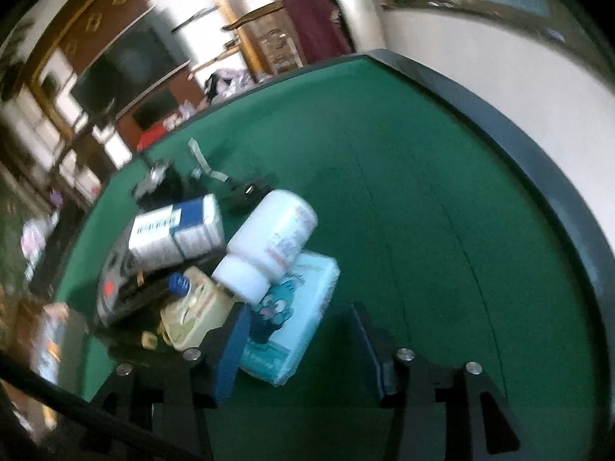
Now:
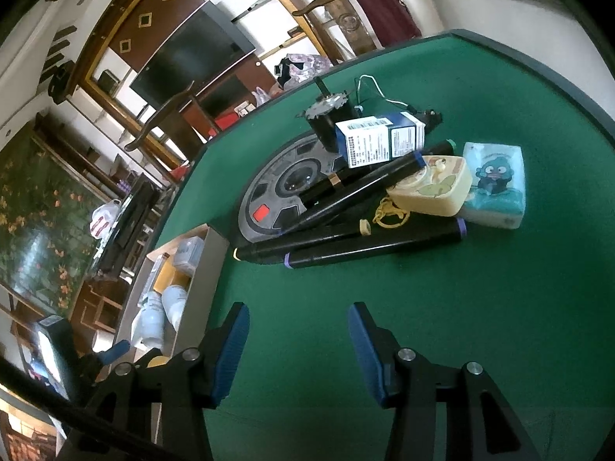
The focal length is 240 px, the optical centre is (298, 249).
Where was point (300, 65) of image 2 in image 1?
[228, 81]
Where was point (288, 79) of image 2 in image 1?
[215, 95]
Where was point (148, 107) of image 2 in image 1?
[84, 114]
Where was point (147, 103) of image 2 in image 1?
[83, 111]
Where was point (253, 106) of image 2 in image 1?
[181, 120]
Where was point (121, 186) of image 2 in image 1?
[53, 197]
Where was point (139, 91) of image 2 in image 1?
[78, 97]
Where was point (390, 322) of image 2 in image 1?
hidden
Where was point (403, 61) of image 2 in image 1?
[283, 96]
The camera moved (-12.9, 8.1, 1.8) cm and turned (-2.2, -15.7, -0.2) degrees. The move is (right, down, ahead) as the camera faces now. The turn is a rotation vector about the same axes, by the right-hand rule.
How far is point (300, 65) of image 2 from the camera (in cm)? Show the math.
In image 1: (228, 81)
Lens distortion: too large to triangulate
Depth: about 130.9 cm
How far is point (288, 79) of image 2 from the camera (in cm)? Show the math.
In image 1: (215, 95)
Lens distortion: too large to triangulate
Depth: about 148.2 cm
